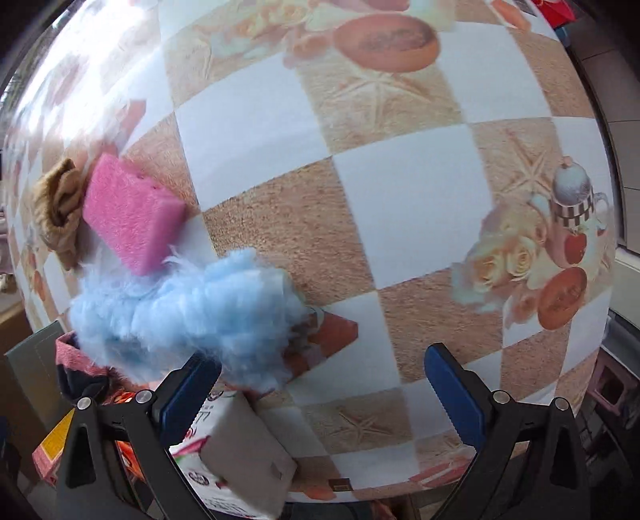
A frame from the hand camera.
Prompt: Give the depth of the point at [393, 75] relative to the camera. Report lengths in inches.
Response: The camera is 3.2 in from the point at [393, 75].

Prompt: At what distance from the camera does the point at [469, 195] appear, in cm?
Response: Depth: 9.3 cm.

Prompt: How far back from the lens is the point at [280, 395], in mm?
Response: Close to 137 mm.

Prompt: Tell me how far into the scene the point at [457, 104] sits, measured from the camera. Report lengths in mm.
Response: Close to 81 mm.

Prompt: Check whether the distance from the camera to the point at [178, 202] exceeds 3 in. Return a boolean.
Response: true

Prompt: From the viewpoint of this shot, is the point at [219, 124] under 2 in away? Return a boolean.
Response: false

